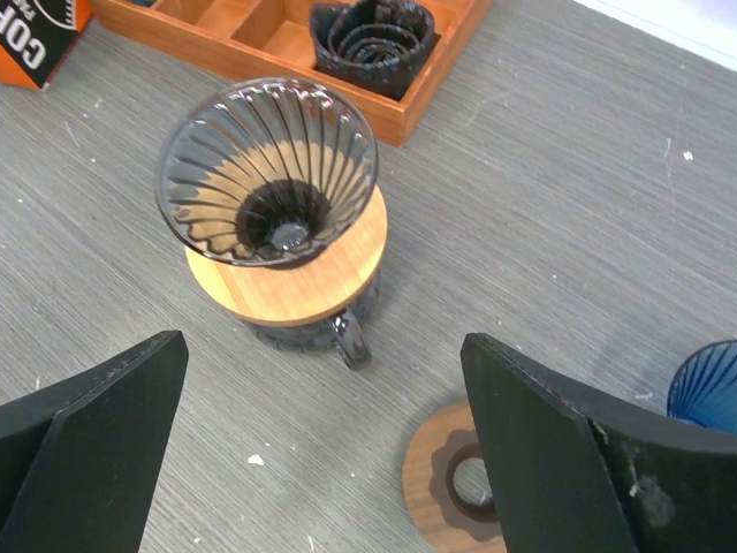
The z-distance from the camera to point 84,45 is 19.4 inches.
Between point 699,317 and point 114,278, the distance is 17.7 inches.
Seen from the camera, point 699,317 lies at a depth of 14.9 inches.
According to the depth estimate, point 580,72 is 18.4 inches from the camera.
